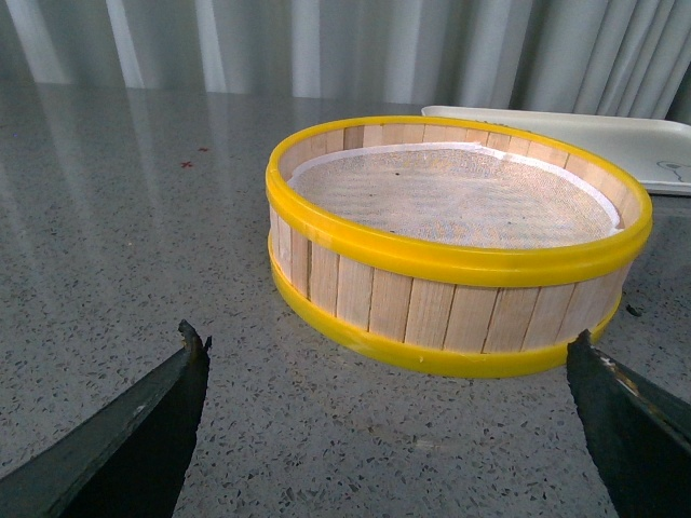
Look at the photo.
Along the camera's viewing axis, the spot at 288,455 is 163 millimeters out.
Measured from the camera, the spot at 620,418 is 82 millimeters away.
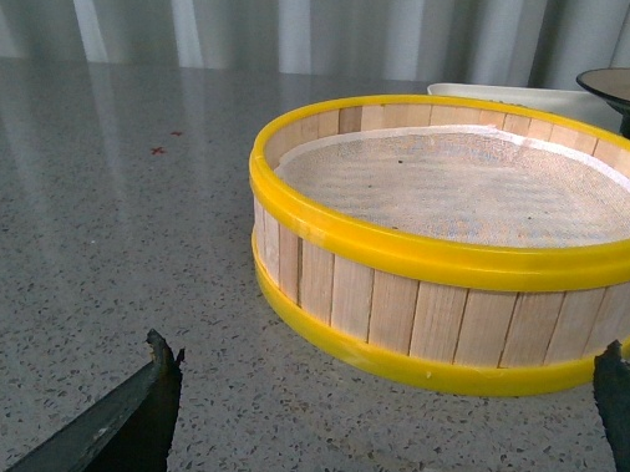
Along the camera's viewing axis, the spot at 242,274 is 270 millimeters out.
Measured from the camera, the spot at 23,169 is 388 millimeters away.
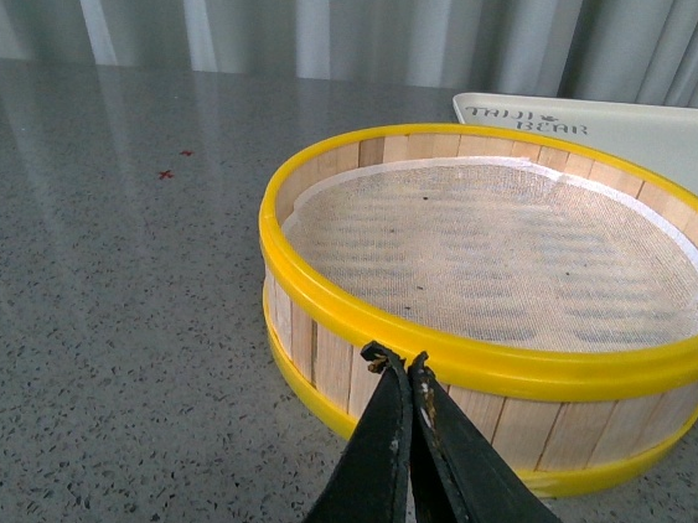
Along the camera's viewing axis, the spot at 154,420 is 197 millimeters out.
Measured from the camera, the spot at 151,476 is 177 millimeters away.
